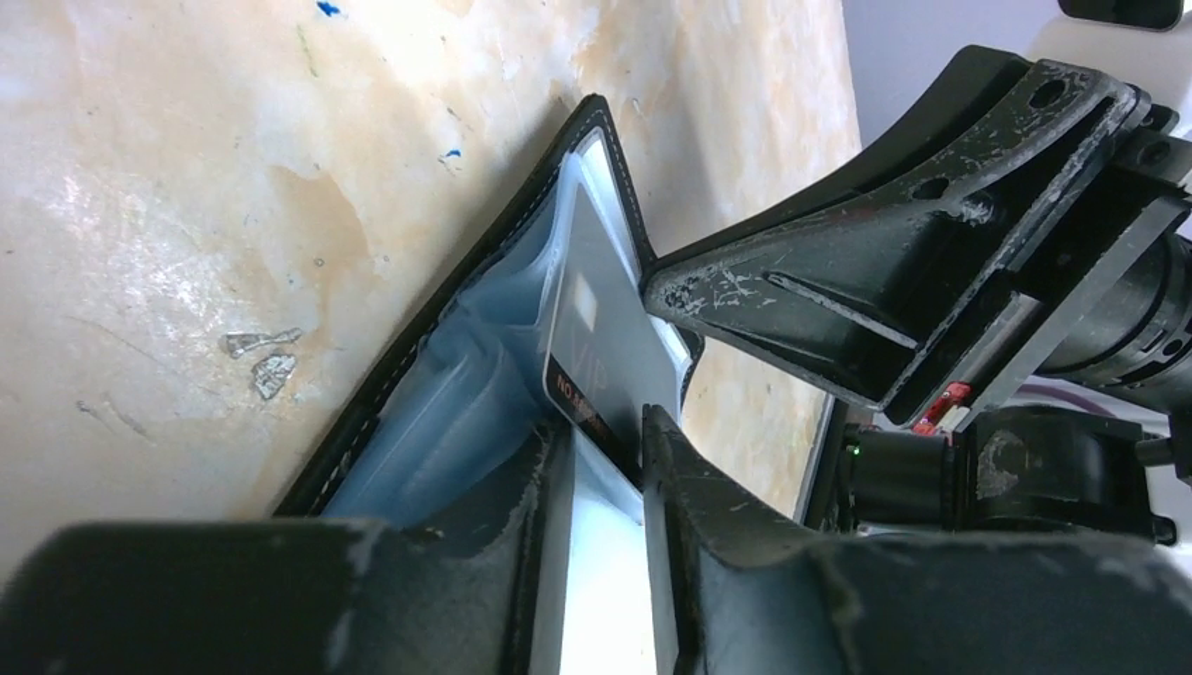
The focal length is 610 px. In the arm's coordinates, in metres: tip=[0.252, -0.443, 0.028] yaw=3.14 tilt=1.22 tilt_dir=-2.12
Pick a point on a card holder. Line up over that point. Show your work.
Card holder: pixel (423, 359)
Where the gripper would land: (606, 416)
Offset right in the picture ≈ -0.046 m
Offset up in the picture ≈ 0.013 m
Picture right, in the arm's axes = (cos(yaw), sin(yaw)) = (cos(3.14), sin(3.14)) = (-1.000, 0.002)
Picture up, in the arm's axes = (-sin(yaw), cos(yaw)) = (-0.002, -1.000)
Move = offset right × picture right + offset up × picture up = -0.046 × (-1.000, 0.002) + 0.013 × (-0.002, -1.000) = (0.046, -0.013) m
Target = tip + move = (0.252, -0.443) + (0.046, -0.013) = (0.298, -0.456) m
Distance to move = √(0.046² + (-0.013)²) = 0.048 m
Lined up to begin with (within 0.02 m)? 0.048 ≥ 0.02, so no
